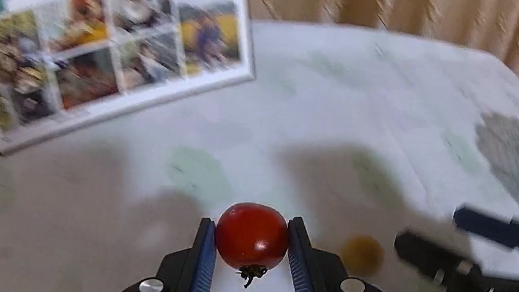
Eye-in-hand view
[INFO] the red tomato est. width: 29 millimetres.
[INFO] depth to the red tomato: 115 millimetres.
